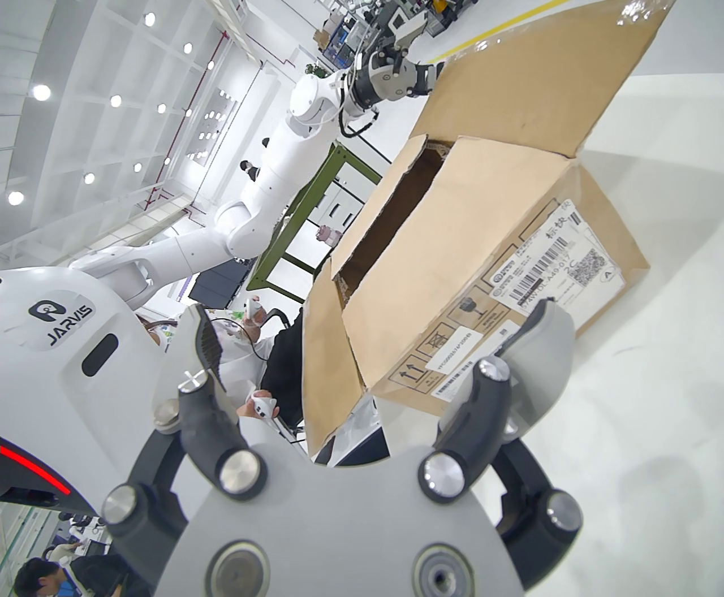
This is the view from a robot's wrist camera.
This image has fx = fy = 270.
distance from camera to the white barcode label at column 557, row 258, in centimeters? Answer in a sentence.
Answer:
The distance from the camera to the white barcode label at column 557, row 258 is 19.3 cm.
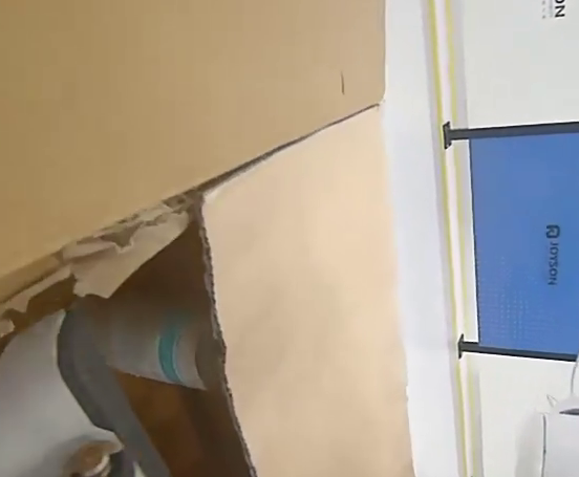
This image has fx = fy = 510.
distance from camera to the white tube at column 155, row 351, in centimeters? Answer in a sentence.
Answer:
The distance from the camera to the white tube at column 155, row 351 is 22.1 cm.
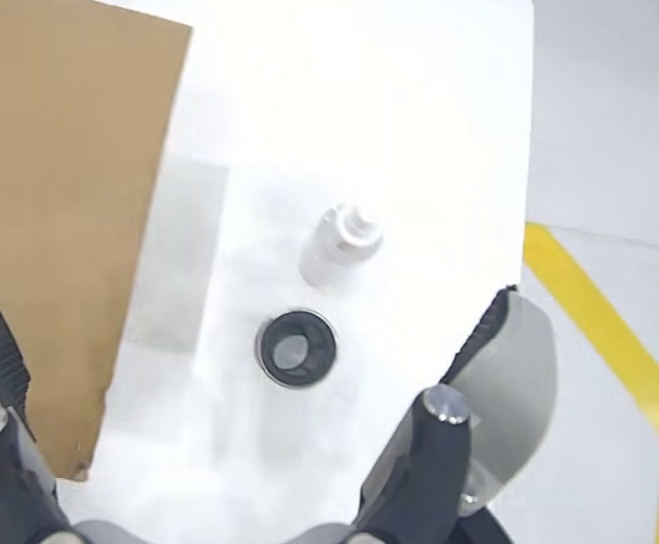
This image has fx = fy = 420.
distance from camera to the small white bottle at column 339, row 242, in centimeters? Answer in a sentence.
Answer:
The distance from the camera to the small white bottle at column 339, row 242 is 24.2 cm.
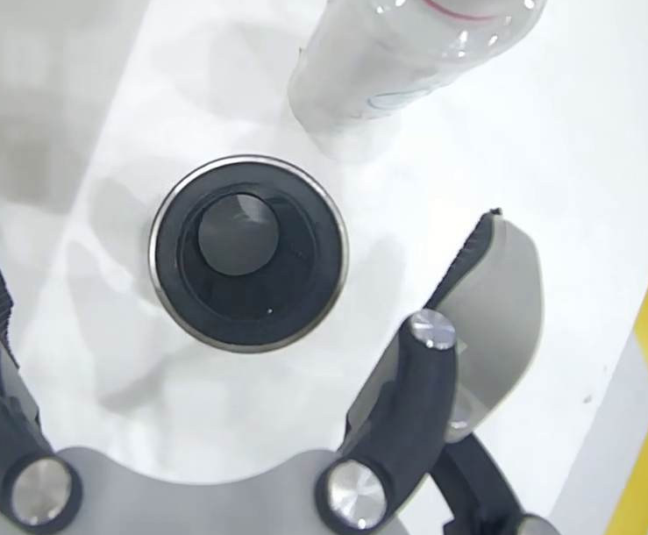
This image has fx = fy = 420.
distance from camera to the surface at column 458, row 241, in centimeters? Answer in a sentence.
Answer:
The distance from the camera to the surface at column 458, row 241 is 19.1 cm.
